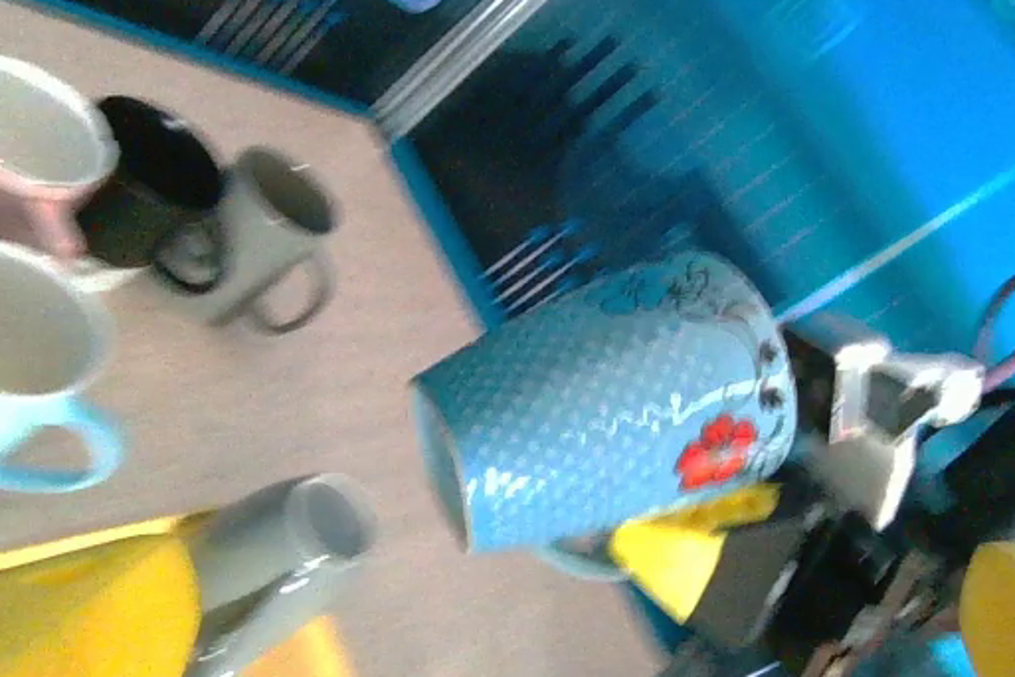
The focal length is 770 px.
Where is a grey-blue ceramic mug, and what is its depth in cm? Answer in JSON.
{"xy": [630, 398], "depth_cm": 22.1}
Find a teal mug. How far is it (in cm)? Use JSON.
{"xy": [18, 337], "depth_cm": 35.4}
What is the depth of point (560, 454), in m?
0.218
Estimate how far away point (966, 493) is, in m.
0.321
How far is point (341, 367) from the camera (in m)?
0.644
